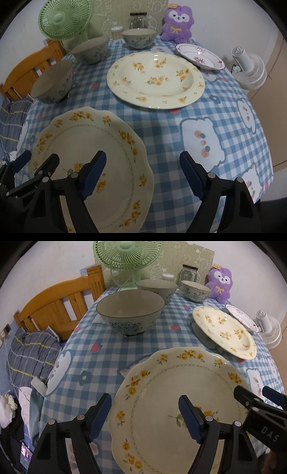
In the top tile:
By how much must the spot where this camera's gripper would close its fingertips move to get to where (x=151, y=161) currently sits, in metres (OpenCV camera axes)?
(0.011, 0.020, 0.025)

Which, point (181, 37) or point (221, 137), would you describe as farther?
point (181, 37)

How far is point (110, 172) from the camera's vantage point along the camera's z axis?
139 mm

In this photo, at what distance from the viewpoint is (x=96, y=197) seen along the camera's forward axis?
12.0 cm

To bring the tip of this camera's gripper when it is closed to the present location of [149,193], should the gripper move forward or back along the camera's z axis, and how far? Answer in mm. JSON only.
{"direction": "back", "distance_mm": 26}

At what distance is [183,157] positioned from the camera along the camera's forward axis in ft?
0.328

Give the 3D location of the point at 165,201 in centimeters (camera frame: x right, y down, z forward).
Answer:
(3.2, 11.0, 12.4)

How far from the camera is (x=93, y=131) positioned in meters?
0.163

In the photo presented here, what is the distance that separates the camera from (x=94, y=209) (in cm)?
10.9

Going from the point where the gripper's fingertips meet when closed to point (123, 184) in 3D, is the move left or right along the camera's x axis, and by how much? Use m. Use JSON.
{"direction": "left", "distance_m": 0.026}

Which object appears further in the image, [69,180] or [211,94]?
[211,94]

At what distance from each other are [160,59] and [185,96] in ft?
0.501

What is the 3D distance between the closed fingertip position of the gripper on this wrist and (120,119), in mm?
56

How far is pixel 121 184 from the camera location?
0.421ft

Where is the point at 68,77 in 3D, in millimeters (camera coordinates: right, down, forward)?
(-152, -93, 173)

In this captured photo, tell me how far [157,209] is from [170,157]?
8.2cm

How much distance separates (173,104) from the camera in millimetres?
161

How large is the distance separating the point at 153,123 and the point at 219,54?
0.763m

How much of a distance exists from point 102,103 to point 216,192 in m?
0.221

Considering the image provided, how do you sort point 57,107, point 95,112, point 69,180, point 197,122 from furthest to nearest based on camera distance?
point 57,107 → point 197,122 → point 95,112 → point 69,180

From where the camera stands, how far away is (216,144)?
0.534ft

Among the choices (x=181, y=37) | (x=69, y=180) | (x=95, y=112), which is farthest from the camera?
(x=181, y=37)

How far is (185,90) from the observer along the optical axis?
19.3 cm

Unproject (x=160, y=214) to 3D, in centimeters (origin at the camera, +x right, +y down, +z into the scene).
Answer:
(2.4, 12.7, 11.5)

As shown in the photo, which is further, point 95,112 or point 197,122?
point 197,122

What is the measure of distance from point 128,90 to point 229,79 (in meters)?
0.331

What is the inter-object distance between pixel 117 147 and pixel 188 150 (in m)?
0.108
